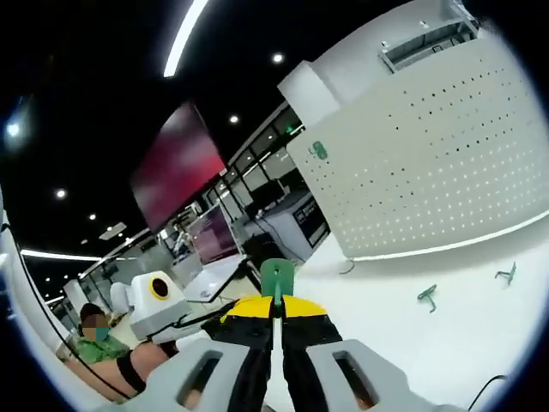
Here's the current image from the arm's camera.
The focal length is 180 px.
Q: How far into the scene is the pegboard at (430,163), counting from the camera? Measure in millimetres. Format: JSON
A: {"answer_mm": 238}
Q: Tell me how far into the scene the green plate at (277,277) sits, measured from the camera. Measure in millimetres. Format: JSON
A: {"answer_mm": 131}
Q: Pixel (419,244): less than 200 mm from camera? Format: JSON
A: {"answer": false}
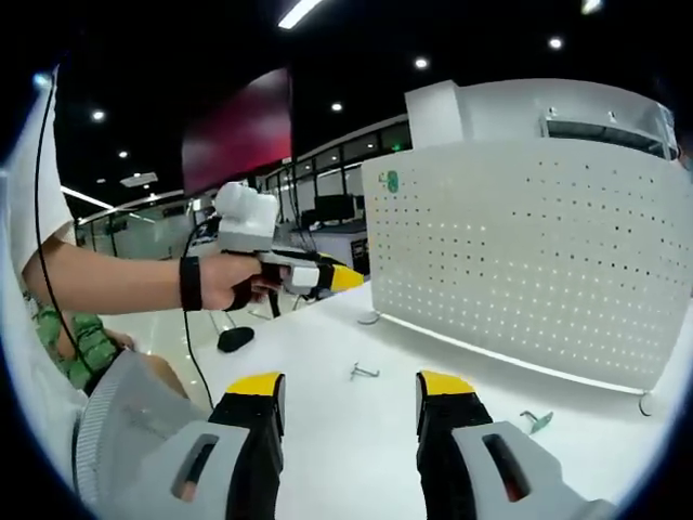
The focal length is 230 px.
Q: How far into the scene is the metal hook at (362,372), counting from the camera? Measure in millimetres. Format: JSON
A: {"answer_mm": 372}
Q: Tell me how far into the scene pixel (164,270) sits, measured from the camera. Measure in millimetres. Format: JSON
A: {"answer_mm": 185}
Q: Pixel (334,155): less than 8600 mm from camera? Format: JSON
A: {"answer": true}
